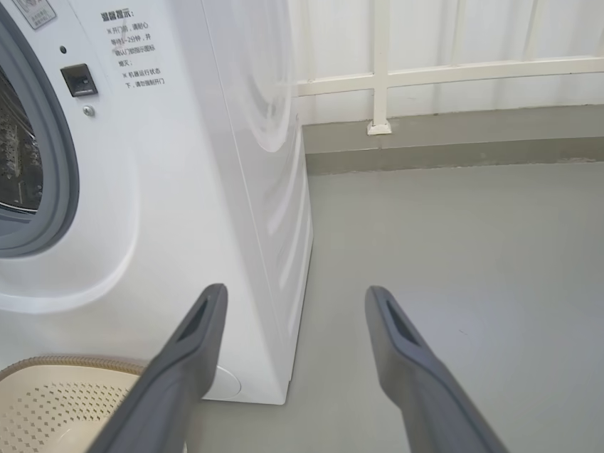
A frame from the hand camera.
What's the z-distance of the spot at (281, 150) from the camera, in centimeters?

47.3 cm.

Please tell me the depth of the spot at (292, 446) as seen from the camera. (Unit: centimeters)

45.0 cm.

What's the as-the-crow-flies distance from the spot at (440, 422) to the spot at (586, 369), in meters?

0.581 m.

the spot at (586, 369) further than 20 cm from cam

Yes.

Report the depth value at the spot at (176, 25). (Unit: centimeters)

21.8 cm.

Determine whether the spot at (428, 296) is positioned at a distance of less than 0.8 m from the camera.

Yes.

